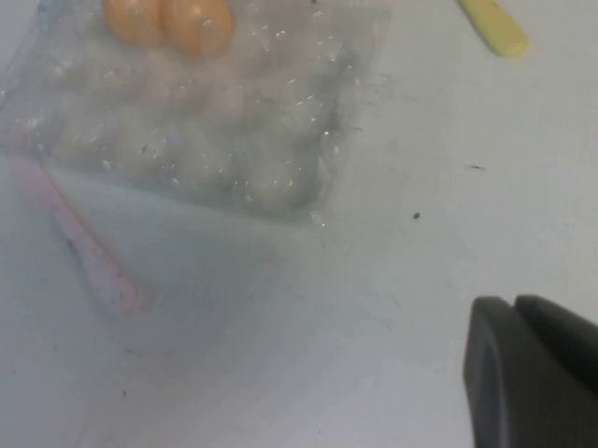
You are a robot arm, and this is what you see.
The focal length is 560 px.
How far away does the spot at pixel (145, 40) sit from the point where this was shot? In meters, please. 0.408 m
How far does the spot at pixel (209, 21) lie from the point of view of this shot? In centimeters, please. 38.5 cm
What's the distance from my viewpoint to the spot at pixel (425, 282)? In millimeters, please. 325 mm
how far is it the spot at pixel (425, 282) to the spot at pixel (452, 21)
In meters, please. 0.186 m
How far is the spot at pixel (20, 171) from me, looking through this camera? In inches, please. 15.9 in
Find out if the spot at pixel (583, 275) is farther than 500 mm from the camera no
